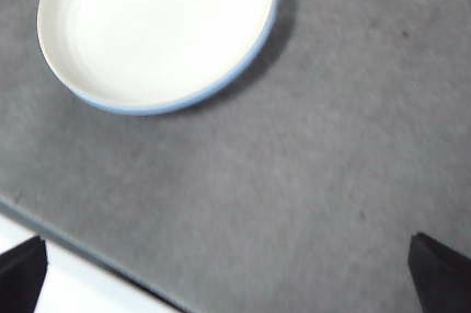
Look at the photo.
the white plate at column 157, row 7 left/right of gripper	left
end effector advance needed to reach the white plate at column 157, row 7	13.4 in
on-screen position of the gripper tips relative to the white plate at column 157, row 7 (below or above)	below
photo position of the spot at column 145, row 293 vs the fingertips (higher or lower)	lower
